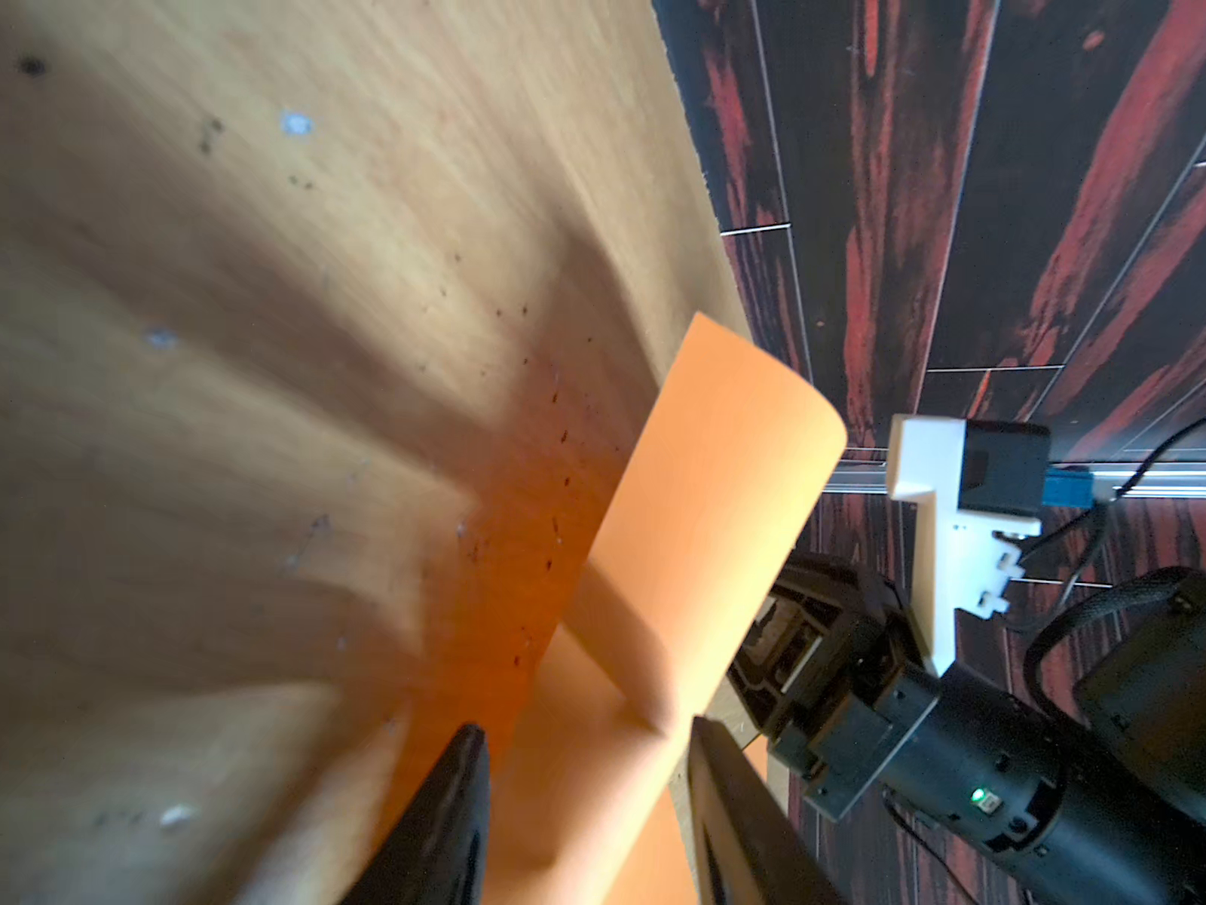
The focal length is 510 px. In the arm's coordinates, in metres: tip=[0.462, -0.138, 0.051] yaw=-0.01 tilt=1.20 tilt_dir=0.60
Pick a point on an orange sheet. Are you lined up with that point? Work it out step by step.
Orange sheet: at (742, 441)
Where the gripper would land if lowered straight down: (431, 712)
Offset right in the image ≈ 0.014 m
Offset up in the image ≈ 0.053 m
Image right, in the arm's axes = (cos(yaw), sin(yaw)) = (cos(-0.01), sin(-0.01)) = (1.000, -0.010)
Image up, in the arm's axes = (-sin(yaw), cos(yaw)) = (0.010, 1.000)
Move = offset right × image right + offset up × image up = 0.014 × (1.000, -0.010) + 0.053 × (0.010, 1.000) = (0.015, 0.053) m
Target = tip + move = (0.462, -0.138) + (0.015, 0.053) = (0.477, -0.085) m
Length of the move = √(0.015² + 0.053²) = 0.055 m
Lined up (within 0.02 m)? 0.055 ≥ 0.02, so no
